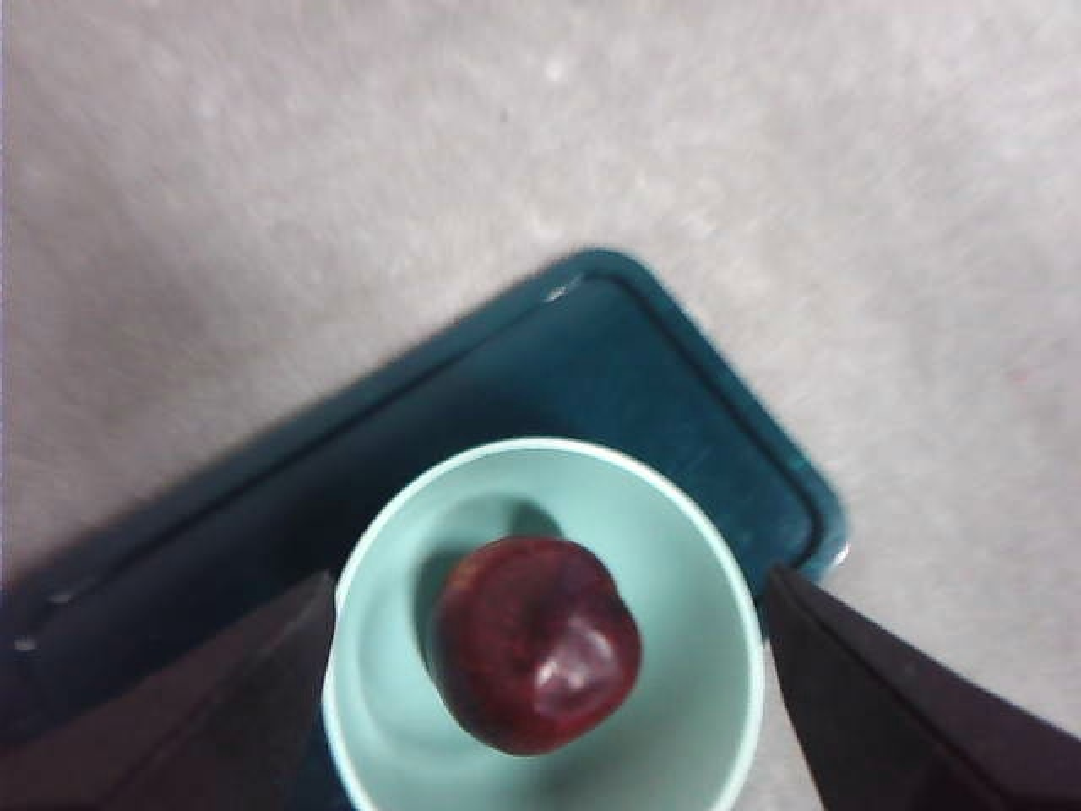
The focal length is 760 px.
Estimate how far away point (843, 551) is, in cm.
30.8
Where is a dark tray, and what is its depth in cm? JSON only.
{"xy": [642, 374], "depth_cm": 31.1}
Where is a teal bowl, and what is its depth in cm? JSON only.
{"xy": [710, 678], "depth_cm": 23.2}
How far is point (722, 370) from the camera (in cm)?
31.9
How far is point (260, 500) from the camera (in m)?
0.26
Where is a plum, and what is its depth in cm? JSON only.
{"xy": [536, 642], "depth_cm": 21.1}
